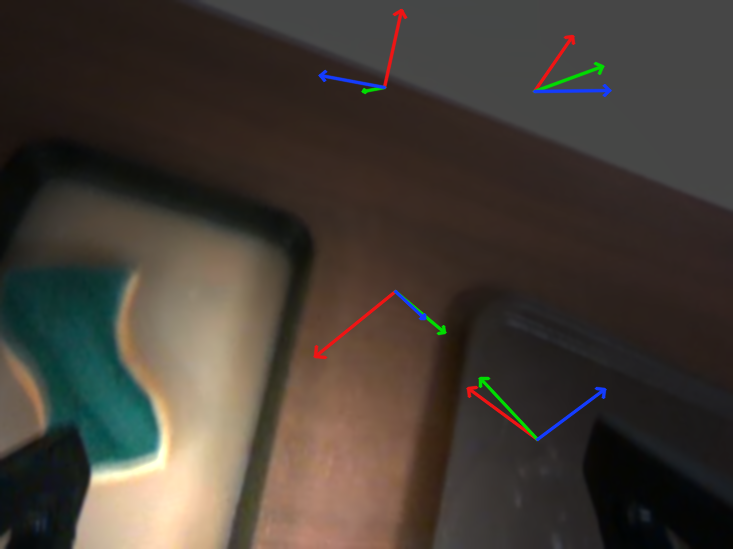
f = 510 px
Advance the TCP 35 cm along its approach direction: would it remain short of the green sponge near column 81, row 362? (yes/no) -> no
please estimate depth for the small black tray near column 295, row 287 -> 34.2 cm
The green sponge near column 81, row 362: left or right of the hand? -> left
